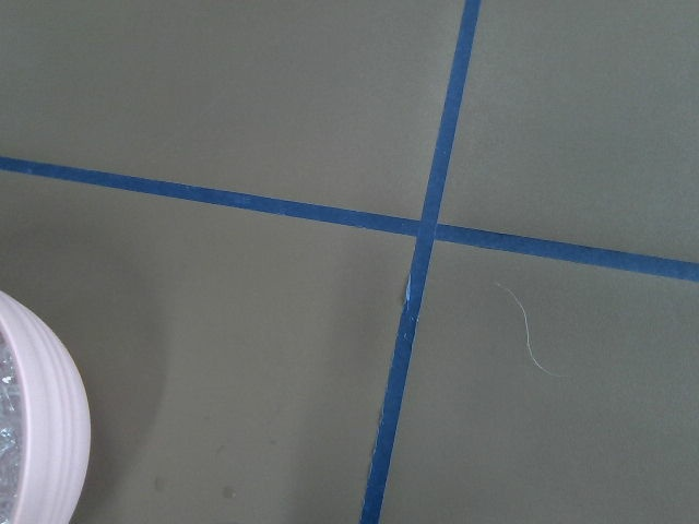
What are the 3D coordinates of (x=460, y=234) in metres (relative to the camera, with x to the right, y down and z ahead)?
(0.065, -0.016, 0.300)

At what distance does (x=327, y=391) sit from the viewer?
0.962 ft

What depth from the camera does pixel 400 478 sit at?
27.6 cm

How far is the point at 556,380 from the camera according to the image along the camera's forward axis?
274 millimetres

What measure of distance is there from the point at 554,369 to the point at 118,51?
370 mm

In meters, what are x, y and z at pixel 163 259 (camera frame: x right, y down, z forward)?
(-0.123, -0.001, 0.330)

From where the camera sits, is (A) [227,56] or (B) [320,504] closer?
(B) [320,504]

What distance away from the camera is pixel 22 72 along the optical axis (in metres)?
0.388

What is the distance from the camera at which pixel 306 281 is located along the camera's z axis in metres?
0.310

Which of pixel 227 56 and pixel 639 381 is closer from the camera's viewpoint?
pixel 639 381

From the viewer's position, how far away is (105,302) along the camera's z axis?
1.084 ft

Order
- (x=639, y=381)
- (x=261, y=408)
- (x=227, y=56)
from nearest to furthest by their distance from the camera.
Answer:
(x=639, y=381) < (x=261, y=408) < (x=227, y=56)

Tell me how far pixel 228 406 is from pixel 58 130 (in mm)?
241

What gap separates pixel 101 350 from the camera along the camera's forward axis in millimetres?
323

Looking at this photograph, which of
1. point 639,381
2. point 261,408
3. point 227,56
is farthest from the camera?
point 227,56

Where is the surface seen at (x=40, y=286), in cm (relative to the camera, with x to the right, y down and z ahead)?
(-21.0, 1.8, 34.2)

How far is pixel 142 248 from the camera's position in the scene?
13.18 inches

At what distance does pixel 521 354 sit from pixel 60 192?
32.5 cm

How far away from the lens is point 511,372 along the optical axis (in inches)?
10.96

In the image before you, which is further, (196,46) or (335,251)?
(196,46)

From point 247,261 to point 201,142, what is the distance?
9.3 cm

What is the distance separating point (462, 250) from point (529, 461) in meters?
0.120

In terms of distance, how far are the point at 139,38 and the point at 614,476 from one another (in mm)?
419
